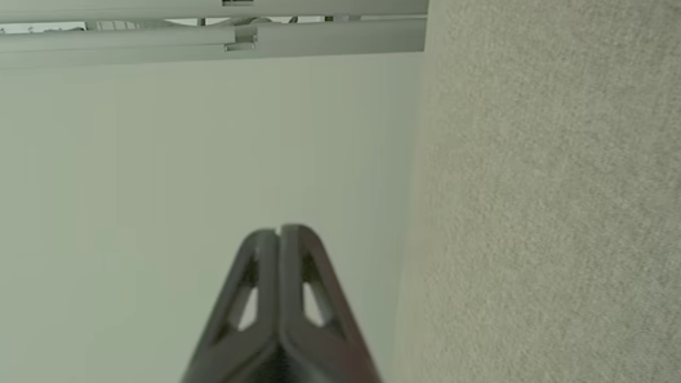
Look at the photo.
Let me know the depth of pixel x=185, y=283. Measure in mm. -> around 860mm
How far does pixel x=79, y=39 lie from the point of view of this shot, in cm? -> around 69.0cm
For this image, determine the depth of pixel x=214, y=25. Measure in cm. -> around 71.4cm
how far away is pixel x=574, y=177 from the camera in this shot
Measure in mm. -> around 245mm
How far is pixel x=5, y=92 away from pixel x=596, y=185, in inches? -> around 26.5in
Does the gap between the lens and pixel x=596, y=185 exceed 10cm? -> yep
